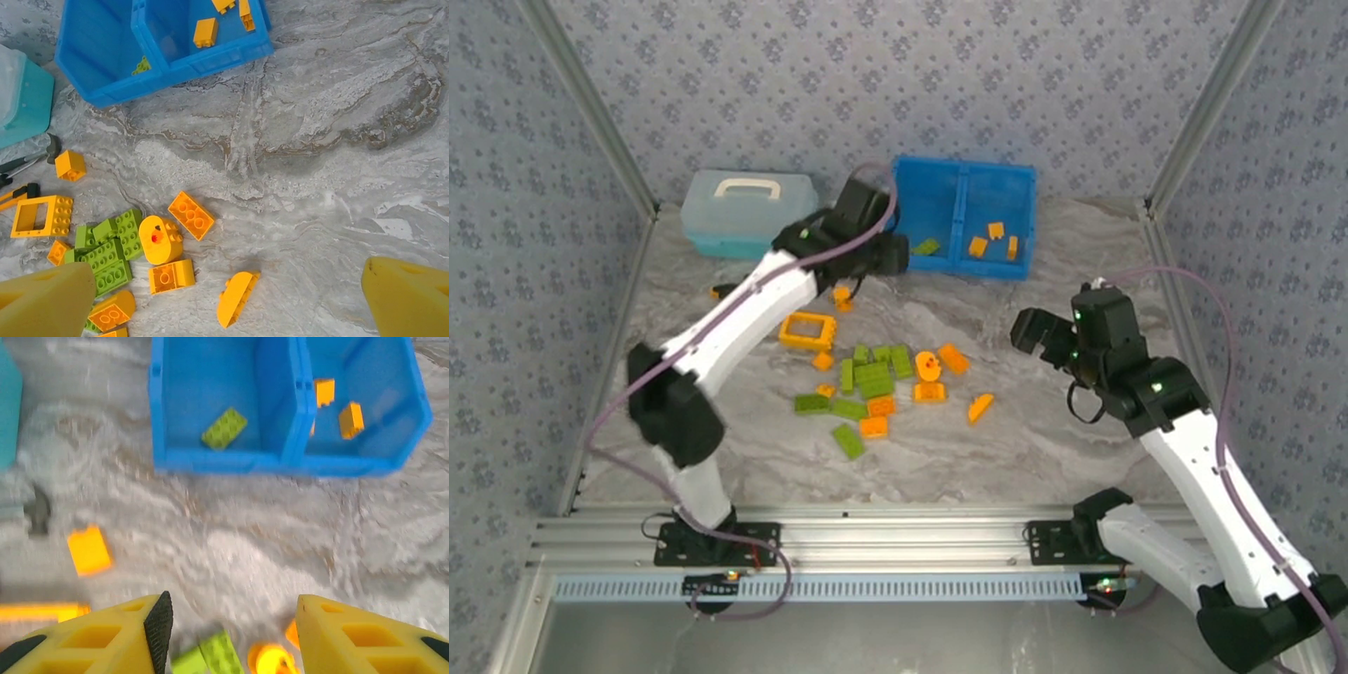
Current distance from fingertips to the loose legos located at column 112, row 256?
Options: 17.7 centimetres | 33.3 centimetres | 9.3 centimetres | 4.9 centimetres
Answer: 33.3 centimetres
